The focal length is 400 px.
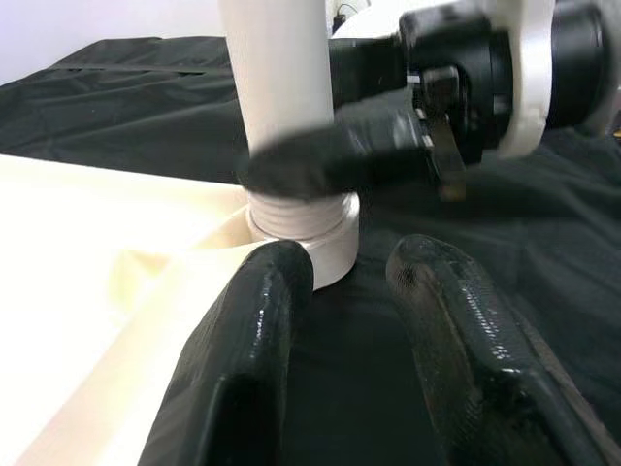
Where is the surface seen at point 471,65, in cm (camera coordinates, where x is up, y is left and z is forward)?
(5.4, -5.2, 12.6)

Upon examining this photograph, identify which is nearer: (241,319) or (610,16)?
(241,319)

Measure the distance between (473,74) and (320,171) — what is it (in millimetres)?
58

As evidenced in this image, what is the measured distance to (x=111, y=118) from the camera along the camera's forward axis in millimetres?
382

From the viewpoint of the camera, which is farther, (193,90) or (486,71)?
(193,90)

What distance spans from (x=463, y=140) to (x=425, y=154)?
0.02 metres

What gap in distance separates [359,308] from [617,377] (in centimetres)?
10.4

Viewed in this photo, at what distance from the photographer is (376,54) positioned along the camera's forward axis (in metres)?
0.15

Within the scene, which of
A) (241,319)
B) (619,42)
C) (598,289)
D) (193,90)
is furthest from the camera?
(193,90)

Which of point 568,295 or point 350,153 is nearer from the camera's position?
point 350,153

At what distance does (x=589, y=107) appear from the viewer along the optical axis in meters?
0.13

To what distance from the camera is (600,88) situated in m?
0.13

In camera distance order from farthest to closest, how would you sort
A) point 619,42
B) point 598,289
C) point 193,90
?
1. point 193,90
2. point 598,289
3. point 619,42

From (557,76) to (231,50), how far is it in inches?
4.23

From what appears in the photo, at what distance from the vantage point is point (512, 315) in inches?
2.46

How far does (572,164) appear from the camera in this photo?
241mm

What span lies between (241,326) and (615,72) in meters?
0.15

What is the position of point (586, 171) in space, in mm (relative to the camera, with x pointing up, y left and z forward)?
(38, -167, 235)

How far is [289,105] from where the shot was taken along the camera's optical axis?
0.13 meters

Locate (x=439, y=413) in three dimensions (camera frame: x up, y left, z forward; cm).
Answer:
(-3.2, -2.3, 6.9)

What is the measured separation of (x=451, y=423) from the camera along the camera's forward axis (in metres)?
0.07

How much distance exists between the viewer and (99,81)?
0.49 metres

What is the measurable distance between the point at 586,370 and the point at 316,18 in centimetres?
16.6
